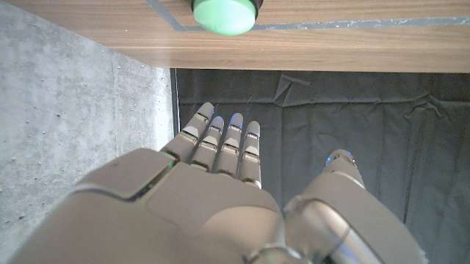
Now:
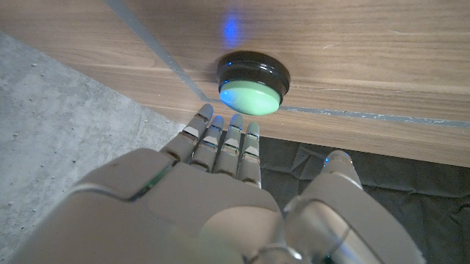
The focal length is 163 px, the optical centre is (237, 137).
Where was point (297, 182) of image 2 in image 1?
[280, 109]
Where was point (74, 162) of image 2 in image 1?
[59, 116]
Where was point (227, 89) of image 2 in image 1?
[199, 3]
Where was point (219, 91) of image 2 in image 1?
[193, 11]
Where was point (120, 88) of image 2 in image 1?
[78, 27]
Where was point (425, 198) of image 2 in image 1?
[387, 105]
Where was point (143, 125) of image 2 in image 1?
[117, 71]
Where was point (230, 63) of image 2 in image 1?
out of view
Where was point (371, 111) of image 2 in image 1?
[344, 18]
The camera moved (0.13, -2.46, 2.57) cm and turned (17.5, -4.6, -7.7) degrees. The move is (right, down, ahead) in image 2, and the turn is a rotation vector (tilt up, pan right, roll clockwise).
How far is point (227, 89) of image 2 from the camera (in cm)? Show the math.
Same point in image 1: (199, 3)
Lens distortion: small, but non-square pixels can throw off triangulation
Estimated depth ≈ 16.5 cm
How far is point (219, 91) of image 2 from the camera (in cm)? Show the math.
Same point in image 1: (193, 11)
Lens distortion: small, but non-square pixels can throw off triangulation
Estimated depth ≈ 17.8 cm
